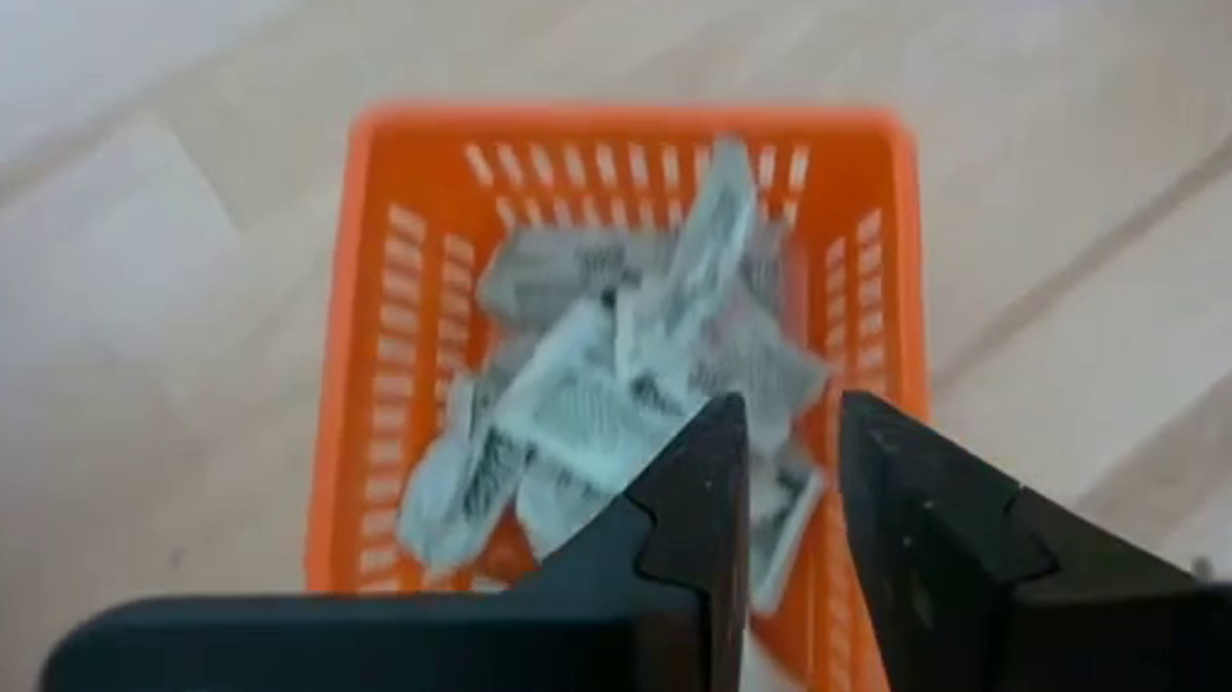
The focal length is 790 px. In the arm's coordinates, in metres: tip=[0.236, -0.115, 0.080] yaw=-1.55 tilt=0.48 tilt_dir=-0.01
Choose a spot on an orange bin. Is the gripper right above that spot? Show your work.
Orange bin: pixel (361, 332)
Where the gripper would land: (748, 400)
Gap right in the image ≈ -0.079 m
Gap up in the image ≈ 0.015 m
Image right, in the arm's axes = (cos(yaw), sin(yaw)) = (cos(-1.55), sin(-1.55)) = (0.021, -1.000)
Image up, in the arm's axes = (-sin(yaw), cos(yaw)) = (1.000, 0.021)
Move = gap right × image right + gap up × image up = -0.079 × (0.021, -1.000) + 0.015 × (1.000, 0.021) = (0.013, 0.079) m
Target = tip + move = (0.236, -0.115) + (0.013, 0.079) = (0.249, -0.036) m
Distance to move = √(0.013² + 0.079²) = 0.080 m
Lined up (within 0.02 m)? 0.080 ≥ 0.02, so no
